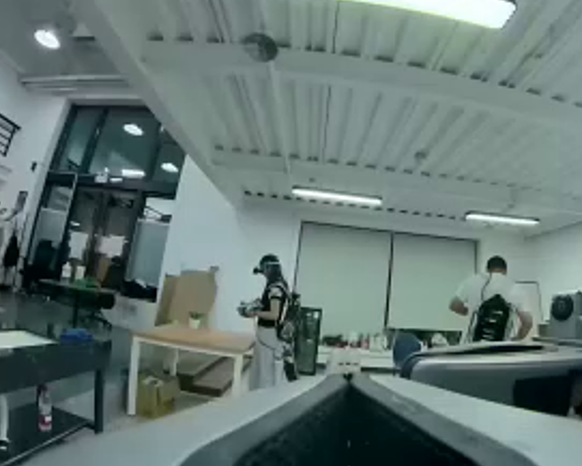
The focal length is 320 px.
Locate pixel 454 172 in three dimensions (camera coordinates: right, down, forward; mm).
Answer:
(2041, -761, 3707)

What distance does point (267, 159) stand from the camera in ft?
13.22

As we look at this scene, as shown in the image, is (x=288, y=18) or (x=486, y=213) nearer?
(x=288, y=18)

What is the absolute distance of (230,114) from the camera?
3193 mm

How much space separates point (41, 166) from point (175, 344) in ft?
19.98

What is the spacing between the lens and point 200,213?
5667 millimetres

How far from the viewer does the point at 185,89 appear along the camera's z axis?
2.80 m

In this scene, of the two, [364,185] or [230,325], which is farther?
[230,325]

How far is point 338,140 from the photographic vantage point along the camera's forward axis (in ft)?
11.23

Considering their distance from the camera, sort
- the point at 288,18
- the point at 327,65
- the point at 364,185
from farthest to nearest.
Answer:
1. the point at 364,185
2. the point at 327,65
3. the point at 288,18

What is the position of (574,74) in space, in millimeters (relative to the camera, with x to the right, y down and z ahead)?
(2088, -1205, 1719)

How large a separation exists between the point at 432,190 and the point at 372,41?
2.46 m

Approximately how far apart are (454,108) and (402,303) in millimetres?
3586

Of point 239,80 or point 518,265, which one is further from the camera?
point 518,265

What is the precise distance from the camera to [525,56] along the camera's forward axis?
174.6 cm

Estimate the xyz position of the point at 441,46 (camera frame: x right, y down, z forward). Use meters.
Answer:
(0.991, -1.281, 1.856)

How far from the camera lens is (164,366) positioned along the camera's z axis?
3274 millimetres

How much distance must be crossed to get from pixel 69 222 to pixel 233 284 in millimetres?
3645

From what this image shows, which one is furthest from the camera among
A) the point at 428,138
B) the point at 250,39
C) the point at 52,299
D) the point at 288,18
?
the point at 52,299

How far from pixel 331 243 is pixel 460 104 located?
3.54m

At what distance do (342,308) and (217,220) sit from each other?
2.60 m

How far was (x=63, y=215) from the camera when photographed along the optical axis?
6.10 m

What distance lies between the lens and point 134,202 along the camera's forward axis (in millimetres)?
5978
